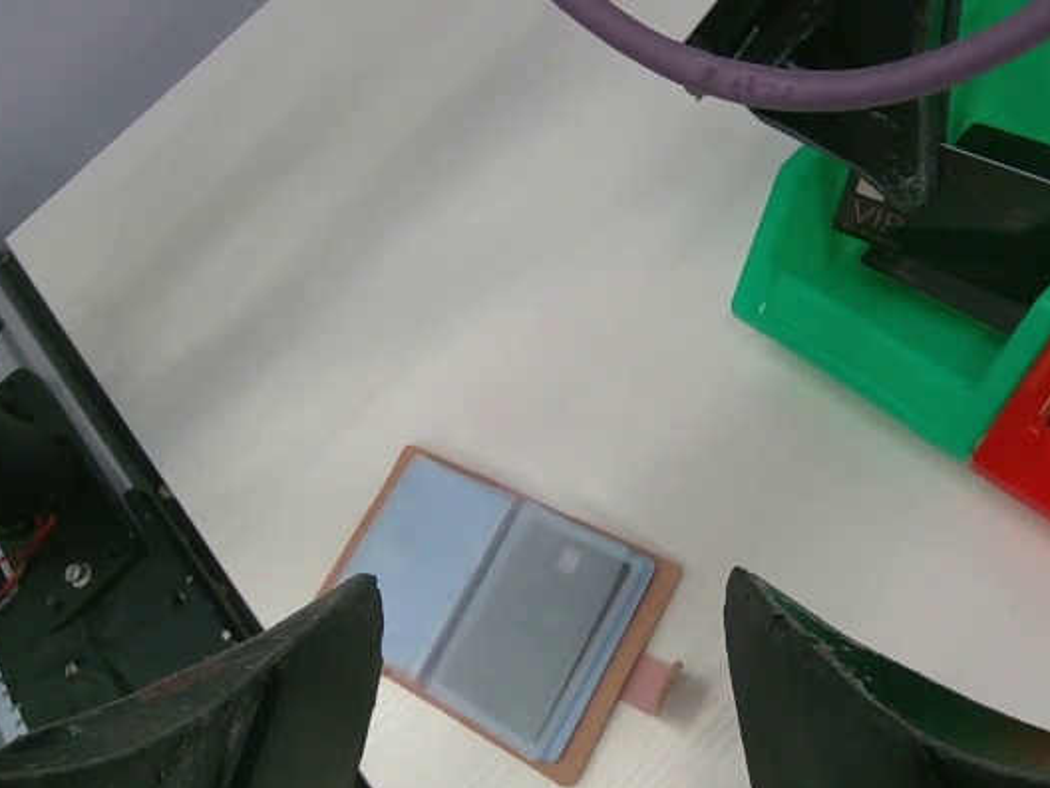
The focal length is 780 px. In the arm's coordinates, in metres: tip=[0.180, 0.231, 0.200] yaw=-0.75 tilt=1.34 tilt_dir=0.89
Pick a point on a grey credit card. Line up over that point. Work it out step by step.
Grey credit card: at (527, 625)
Going straight down, the gripper lands at: (695, 734)
Offset right in the picture ≈ -0.068 m
Offset up in the picture ≈ 0.047 m
Picture right, in the arm's axes = (cos(yaw), sin(yaw)) = (cos(-0.75), sin(-0.75)) = (0.732, -0.682)
Picture up, in the arm's axes = (-sin(yaw), cos(yaw)) = (0.682, 0.732)
Move = offset right × picture right + offset up × picture up = -0.068 × (0.732, -0.682) + 0.047 × (0.682, 0.732) = (-0.018, 0.081) m
Goal = tip + move = (0.180, 0.231) + (-0.018, 0.081) = (0.162, 0.312) m
Length of the move = √((-0.018)² + 0.081²) = 0.083 m
Lined up to begin with (within 0.02 m)? 0.083 ≥ 0.02, so no
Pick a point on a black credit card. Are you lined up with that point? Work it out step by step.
Black credit card: at (1001, 227)
Going straight down, the gripper lands at: (695, 734)
Offset right in the picture ≈ 0.145 m
Offset up in the picture ≈ 0.186 m
Picture right, in the arm's axes = (cos(yaw), sin(yaw)) = (cos(-0.75), sin(-0.75)) = (0.732, -0.682)
Picture up, in the arm's axes = (-sin(yaw), cos(yaw)) = (0.682, 0.732)
Move = offset right × picture right + offset up × picture up = 0.145 × (0.732, -0.682) + 0.186 × (0.682, 0.732) = (0.233, 0.037) m
Goal = tip + move = (0.180, 0.231) + (0.233, 0.037) = (0.413, 0.268) m
Length of the move = √(0.233² + 0.037²) = 0.236 m
Lined up (within 0.02 m)? 0.236 ≥ 0.02, so no
